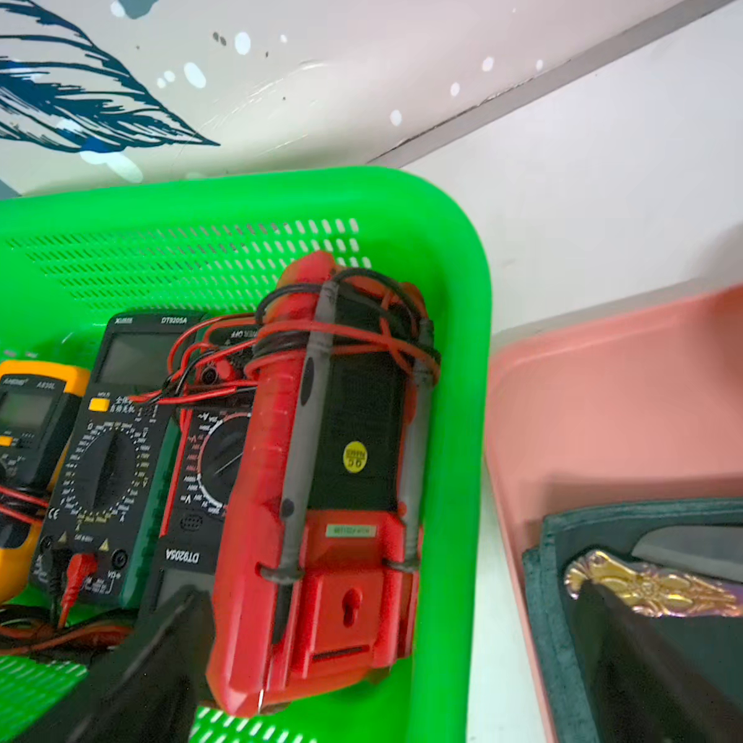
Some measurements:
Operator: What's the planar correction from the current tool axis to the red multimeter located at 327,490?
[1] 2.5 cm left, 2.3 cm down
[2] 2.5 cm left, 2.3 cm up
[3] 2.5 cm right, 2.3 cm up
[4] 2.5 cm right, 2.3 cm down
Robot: 1
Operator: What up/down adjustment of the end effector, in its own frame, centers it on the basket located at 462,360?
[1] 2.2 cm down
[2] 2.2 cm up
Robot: 2
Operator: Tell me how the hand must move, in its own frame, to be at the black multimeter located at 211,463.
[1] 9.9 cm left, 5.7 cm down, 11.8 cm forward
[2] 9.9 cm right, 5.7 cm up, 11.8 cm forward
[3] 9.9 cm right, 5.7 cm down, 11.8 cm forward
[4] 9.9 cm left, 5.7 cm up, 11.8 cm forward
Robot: 1
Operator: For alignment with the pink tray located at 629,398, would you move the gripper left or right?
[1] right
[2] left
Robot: 1
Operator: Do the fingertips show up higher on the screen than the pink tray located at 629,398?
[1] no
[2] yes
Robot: 1
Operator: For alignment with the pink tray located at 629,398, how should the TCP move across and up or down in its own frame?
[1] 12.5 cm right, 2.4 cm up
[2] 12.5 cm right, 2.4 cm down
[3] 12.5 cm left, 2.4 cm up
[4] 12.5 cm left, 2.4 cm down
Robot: 2
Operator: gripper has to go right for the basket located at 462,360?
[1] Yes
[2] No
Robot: 1
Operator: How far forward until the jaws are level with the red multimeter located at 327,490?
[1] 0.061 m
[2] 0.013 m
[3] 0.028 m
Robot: 1
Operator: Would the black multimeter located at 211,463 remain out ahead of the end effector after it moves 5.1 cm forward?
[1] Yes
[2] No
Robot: 1
